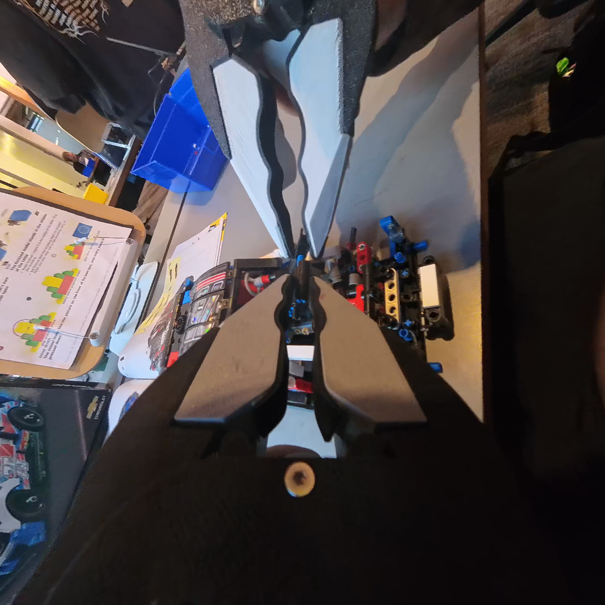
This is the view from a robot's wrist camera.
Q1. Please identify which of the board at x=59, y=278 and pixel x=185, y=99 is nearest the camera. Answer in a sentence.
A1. Depth-wise, of the board at x=59, y=278 and pixel x=185, y=99, the nearer is the board at x=59, y=278.

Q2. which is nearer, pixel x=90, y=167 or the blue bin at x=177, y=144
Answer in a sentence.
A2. Of pixel x=90, y=167 and the blue bin at x=177, y=144, the camera is closer to the blue bin at x=177, y=144.

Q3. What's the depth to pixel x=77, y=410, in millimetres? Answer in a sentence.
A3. From where the picture was taken, pixel x=77, y=410 is about 487 millimeters away.

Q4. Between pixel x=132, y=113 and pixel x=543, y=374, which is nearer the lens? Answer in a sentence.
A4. In this photo, of pixel x=543, y=374 and pixel x=132, y=113, the one closer to the camera is pixel x=543, y=374.

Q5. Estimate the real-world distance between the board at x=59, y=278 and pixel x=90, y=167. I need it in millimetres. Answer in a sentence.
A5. In the real scene, the board at x=59, y=278 and pixel x=90, y=167 are separated by 5351 millimeters, point to point.

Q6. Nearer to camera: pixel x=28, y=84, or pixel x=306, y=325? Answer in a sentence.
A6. Checking pixel x=28, y=84 against pixel x=306, y=325, the one with less depth is pixel x=306, y=325.

